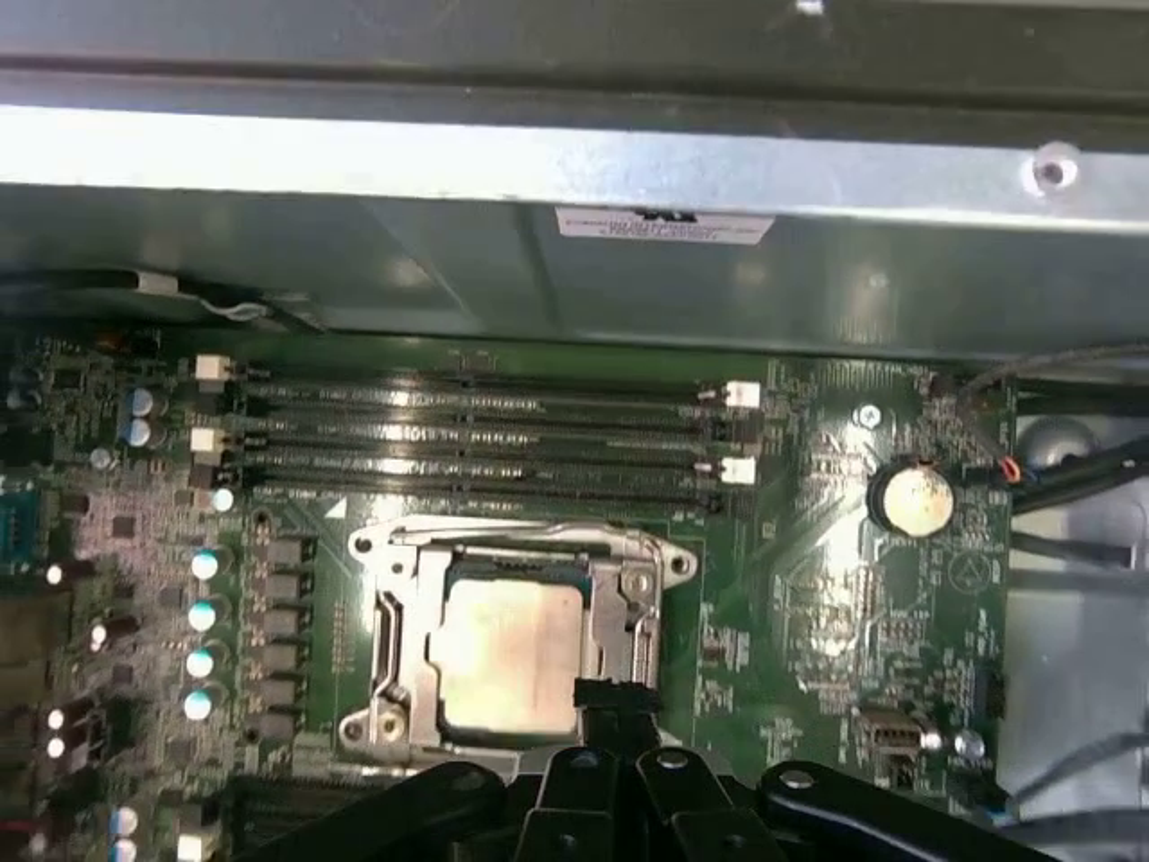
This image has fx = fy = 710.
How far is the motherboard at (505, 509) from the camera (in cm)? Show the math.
True span ≈ 12.6 cm
Opposite edges: (505, 343), (505, 771)
Span in the image = 771 − 343 = 428 px
Depth = focal length × true span ÷ span in the image = 710 × 12.6 ÷ 428 = 20.9 cm
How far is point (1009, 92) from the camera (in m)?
0.060
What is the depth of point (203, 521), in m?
0.217
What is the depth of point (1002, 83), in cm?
6.0
